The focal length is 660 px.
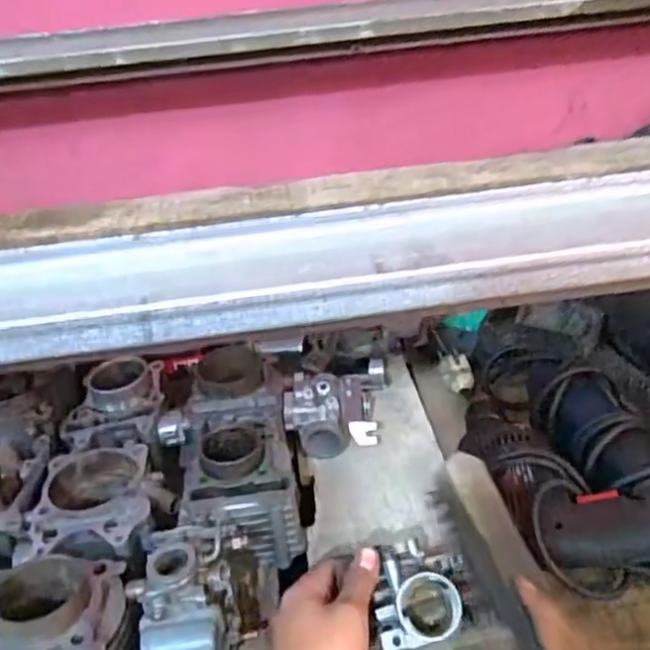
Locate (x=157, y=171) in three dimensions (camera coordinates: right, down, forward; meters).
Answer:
(-0.220, -0.201, 0.868)

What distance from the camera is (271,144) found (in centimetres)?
89.2

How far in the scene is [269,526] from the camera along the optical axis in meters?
0.558

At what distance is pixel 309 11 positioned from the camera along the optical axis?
0.694m

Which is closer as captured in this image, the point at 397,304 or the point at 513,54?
the point at 397,304

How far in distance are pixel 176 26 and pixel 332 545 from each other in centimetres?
53.3

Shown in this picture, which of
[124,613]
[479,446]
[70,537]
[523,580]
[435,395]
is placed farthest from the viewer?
[435,395]

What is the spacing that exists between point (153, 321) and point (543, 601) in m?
0.322

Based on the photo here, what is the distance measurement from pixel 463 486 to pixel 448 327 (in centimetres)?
33.9

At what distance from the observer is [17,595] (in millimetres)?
490

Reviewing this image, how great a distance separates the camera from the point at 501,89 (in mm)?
869

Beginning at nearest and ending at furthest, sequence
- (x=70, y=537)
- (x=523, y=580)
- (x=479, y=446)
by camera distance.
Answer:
(x=523, y=580)
(x=70, y=537)
(x=479, y=446)

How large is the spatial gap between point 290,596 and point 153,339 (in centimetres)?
31.4

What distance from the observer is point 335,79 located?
85.0 centimetres

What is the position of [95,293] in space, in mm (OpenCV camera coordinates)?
(-83, -11, 241)

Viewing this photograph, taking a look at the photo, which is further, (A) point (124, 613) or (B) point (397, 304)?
(A) point (124, 613)

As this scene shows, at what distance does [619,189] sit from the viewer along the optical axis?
0.851 feet

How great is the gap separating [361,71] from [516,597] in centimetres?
65.6

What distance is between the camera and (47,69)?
2.146 feet

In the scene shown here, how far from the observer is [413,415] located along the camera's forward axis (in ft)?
2.400

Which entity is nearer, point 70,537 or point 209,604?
point 209,604

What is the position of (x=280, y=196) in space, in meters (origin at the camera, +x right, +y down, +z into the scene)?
(-0.018, -0.051, 0.266)

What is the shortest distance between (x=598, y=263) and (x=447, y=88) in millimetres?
685
